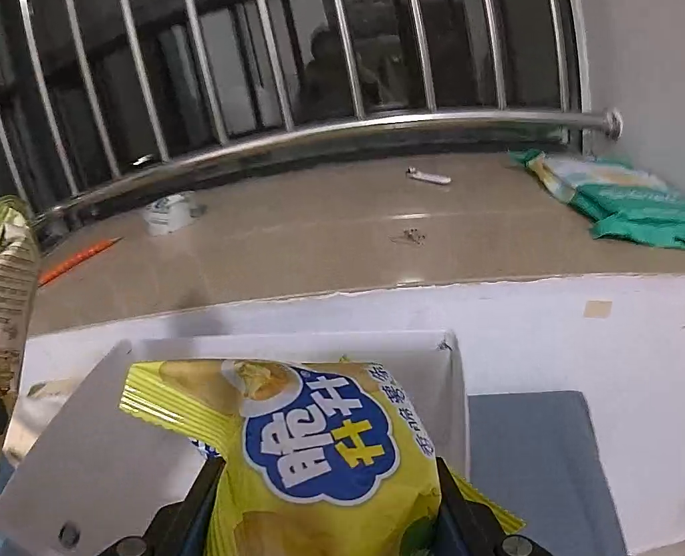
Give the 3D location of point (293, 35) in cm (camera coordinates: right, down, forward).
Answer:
(-8.1, -45.4, 65.8)

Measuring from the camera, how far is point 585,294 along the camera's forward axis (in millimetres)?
330

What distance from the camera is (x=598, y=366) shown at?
0.361 metres

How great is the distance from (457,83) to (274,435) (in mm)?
740

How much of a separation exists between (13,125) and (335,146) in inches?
29.60

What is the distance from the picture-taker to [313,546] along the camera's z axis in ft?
0.227

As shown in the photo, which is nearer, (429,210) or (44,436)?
(44,436)

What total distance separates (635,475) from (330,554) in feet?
2.022

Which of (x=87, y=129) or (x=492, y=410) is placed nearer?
(x=492, y=410)

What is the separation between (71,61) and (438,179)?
2.610 feet

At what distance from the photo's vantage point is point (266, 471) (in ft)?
0.265

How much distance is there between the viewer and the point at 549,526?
233 mm

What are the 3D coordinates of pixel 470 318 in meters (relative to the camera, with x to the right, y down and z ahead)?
(0.113, 0.033, 0.348)

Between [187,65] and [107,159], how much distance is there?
0.252 meters

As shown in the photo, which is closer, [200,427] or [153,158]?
[200,427]

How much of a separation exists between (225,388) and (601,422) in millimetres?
464

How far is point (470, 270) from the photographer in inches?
13.88

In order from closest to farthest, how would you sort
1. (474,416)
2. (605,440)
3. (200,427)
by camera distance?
(200,427)
(474,416)
(605,440)

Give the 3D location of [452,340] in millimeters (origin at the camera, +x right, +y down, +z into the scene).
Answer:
(73, 40, 266)

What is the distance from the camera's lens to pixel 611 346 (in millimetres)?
350

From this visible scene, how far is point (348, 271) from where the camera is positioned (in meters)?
0.382

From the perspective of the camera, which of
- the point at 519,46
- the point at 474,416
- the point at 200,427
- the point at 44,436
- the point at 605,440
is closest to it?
the point at 200,427

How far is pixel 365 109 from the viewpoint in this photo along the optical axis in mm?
708
